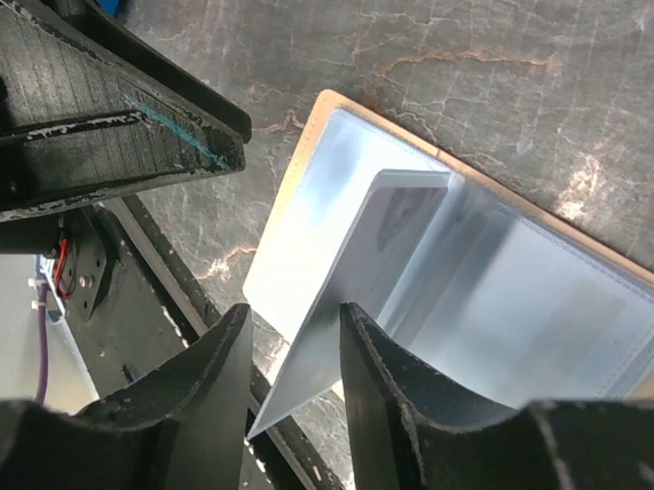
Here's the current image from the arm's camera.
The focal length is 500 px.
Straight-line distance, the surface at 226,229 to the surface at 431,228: 5.0 inches.
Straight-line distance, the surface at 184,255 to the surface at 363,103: 5.8 inches.
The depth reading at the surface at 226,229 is 10.3 inches.
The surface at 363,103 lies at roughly 7.9 inches from the camera.
